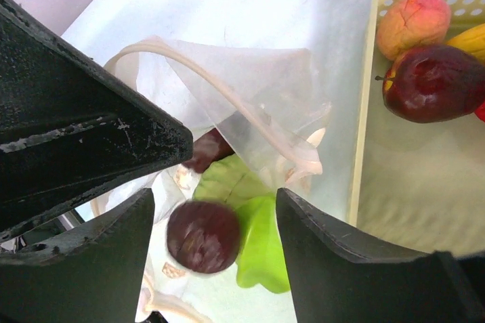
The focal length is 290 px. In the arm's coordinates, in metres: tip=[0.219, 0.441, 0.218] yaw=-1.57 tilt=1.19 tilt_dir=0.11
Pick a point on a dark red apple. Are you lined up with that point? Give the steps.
Dark red apple: pixel (437, 80)
Where the gripper would land if lowered straight down: (263, 225)
Offset right in the picture ≈ 0.170 m
Offset up in the picture ≈ 0.117 m
Picture right, in the arm's axes = (cos(yaw), sin(yaw)) = (cos(-1.57), sin(-1.57)) = (0.001, -1.000)
Picture up, in the arm's axes = (-sin(yaw), cos(yaw)) = (1.000, 0.001)
Move = offset right · picture right + offset up · picture up = 0.170 · (0.001, -1.000) + 0.117 · (1.000, 0.001) = (0.117, -0.170) m
Target = tip + move = (0.219, 0.441) + (0.117, -0.170) = (0.336, 0.271) m
Length of the move = √(0.117² + (-0.170)²) = 0.206 m
Lined up (within 0.02 m)? 0.206 ≥ 0.02, so no
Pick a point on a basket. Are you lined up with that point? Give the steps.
Basket: pixel (425, 201)
Where the gripper would land if lowered straight down: (263, 225)
Offset right in the picture ≈ 0.165 m
Offset up in the picture ≈ 0.019 m
Picture right, in the arm's axes = (cos(yaw), sin(yaw)) = (cos(-1.57), sin(-1.57)) = (0.001, -1.000)
Picture up, in the arm's axes = (-sin(yaw), cos(yaw)) = (1.000, 0.001)
Move = offset right · picture right + offset up · picture up = 0.165 · (0.001, -1.000) + 0.019 · (1.000, 0.001) = (0.019, -0.165) m
Target = tip + move = (0.219, 0.441) + (0.019, -0.165) = (0.238, 0.276) m
Length of the move = √(0.019² + (-0.165)²) = 0.166 m
Lined up (within 0.02 m)? 0.166 ≥ 0.02, so no
